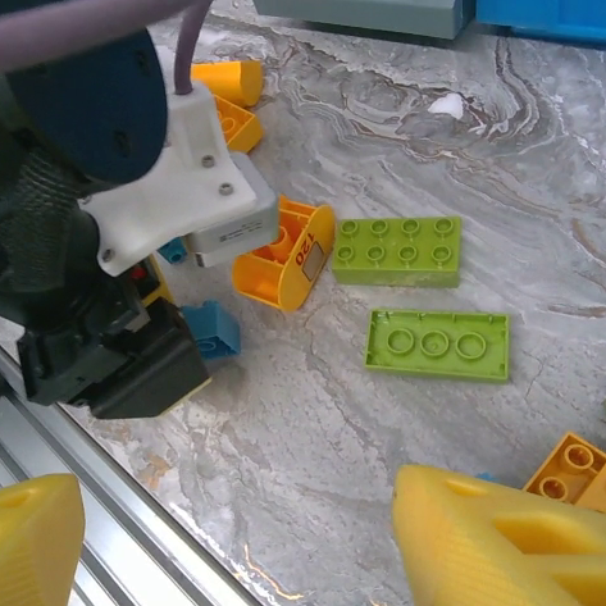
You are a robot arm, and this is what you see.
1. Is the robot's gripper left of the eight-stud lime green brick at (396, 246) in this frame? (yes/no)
yes
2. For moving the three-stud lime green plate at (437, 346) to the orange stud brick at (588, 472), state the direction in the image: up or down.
down
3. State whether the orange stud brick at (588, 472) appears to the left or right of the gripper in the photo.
right
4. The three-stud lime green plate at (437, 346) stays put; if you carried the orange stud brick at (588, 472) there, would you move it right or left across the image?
left
